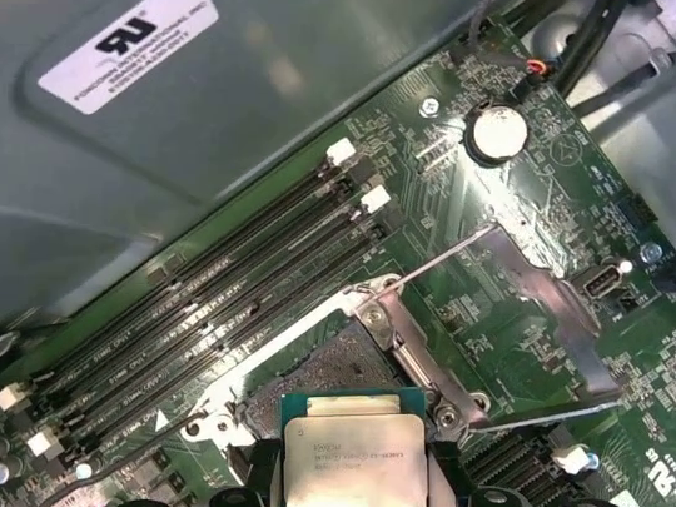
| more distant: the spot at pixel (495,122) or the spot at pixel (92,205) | spot at pixel (495,122) |
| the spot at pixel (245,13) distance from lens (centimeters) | 9.5 |
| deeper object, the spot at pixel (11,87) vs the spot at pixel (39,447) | spot at pixel (39,447) |
